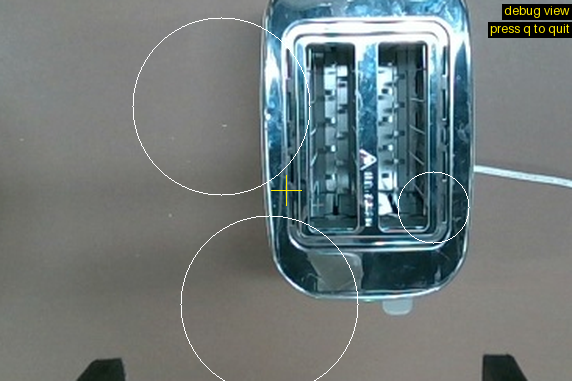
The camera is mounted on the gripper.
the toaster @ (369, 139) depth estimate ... 441 millimeters
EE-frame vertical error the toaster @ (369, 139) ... 33 millimeters up
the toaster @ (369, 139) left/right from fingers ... 32 millimeters right
